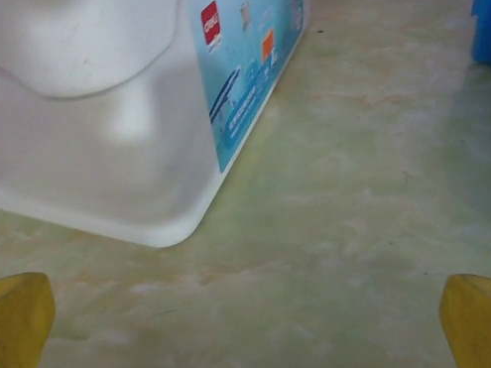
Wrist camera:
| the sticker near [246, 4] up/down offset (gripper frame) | 4 centimeters up |
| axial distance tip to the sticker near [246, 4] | 15 centimeters |
